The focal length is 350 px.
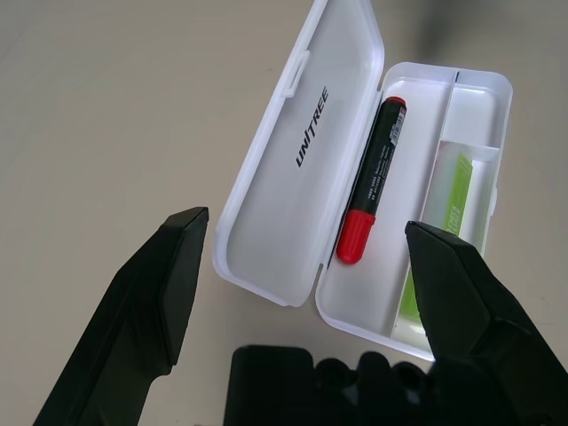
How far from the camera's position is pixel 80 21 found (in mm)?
404

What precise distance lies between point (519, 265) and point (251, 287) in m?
0.156

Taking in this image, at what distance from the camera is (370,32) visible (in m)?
0.244

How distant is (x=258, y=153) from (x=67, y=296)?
204 millimetres

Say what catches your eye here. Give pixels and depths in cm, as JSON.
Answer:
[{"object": "marker", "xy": [371, 182], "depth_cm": 23.0}]

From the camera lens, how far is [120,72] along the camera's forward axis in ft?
1.152

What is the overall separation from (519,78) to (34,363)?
0.403 metres

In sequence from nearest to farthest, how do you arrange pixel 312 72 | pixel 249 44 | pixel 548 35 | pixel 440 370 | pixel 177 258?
pixel 440 370 → pixel 177 258 → pixel 312 72 → pixel 548 35 → pixel 249 44

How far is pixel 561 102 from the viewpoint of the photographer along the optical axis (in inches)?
9.25

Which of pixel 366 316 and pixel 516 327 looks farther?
pixel 366 316

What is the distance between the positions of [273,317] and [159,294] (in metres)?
0.154

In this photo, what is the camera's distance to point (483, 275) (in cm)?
8.6

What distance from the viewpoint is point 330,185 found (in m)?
0.231

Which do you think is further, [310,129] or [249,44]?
[249,44]

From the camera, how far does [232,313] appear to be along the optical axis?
0.231 m

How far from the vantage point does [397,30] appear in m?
0.294

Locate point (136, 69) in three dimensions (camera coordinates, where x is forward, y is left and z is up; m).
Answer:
(0.347, 0.146, 0.145)

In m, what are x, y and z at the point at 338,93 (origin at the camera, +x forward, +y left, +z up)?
(0.228, -0.036, 0.079)
